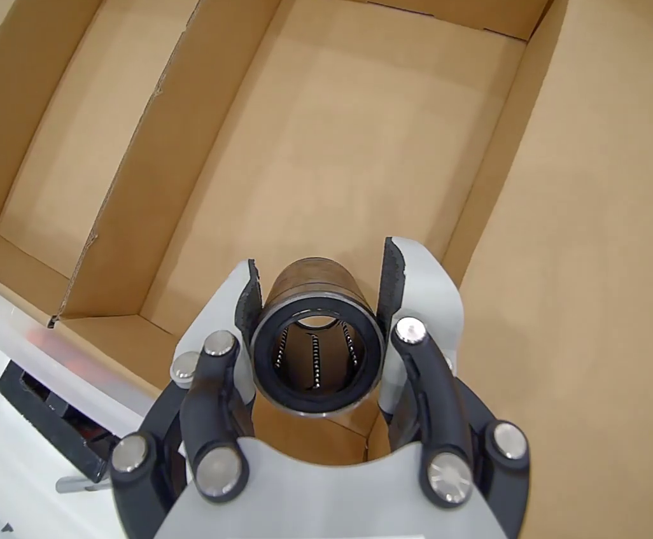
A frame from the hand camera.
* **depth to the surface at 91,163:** 28.8cm
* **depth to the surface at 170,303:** 25.4cm
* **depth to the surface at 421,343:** 8.0cm
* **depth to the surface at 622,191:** 13.5cm
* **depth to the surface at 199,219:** 25.5cm
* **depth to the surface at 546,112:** 14.2cm
